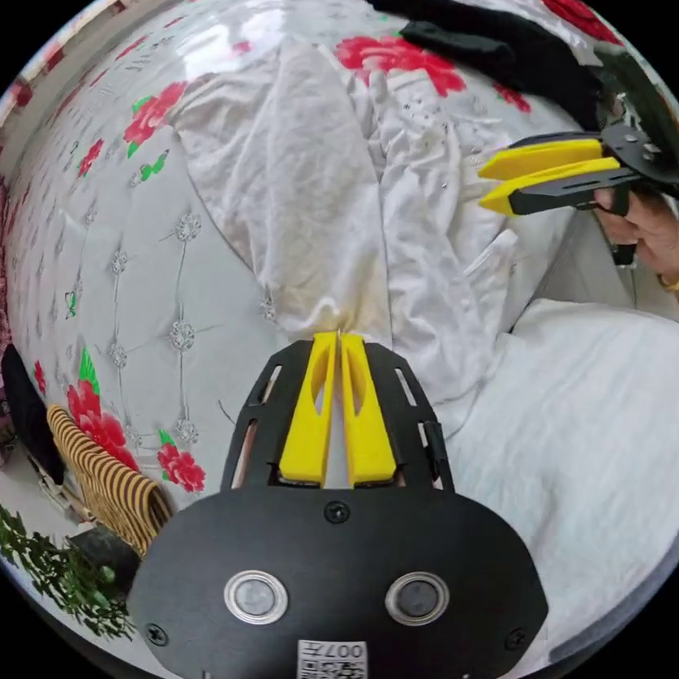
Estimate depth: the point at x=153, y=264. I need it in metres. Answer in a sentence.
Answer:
Measured from the camera, the point at x=153, y=264 is 0.179 metres away.
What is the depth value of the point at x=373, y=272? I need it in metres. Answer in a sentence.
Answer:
Seen from the camera, the point at x=373, y=272 lies at a depth of 0.174 metres.
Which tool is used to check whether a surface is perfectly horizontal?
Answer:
A spirit level
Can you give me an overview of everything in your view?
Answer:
A white garment lies crumpled on a pale surface printed with red flowers and jewel-like patterns, and my black gripper with yellow fingers is in front of it. A hand on the right holds another yellow and black gripper. Dark fabric lies near the top, and a striped cloth and a leafy green plant are on the left.
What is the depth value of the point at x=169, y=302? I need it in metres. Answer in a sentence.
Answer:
Looking through the camera, the point at x=169, y=302 is about 0.185 metres away.
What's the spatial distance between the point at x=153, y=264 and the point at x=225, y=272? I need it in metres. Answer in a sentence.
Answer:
distance from the point at x=153, y=264 to the point at x=225, y=272 is roughly 0.090 metres
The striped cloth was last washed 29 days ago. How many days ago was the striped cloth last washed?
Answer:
It was last washed 29 days ago.
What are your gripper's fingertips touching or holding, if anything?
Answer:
The fingertips appear to be pinching or touching the edge of the white garment.
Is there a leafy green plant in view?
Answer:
Yes, there is a leafy green plant at the lower left.
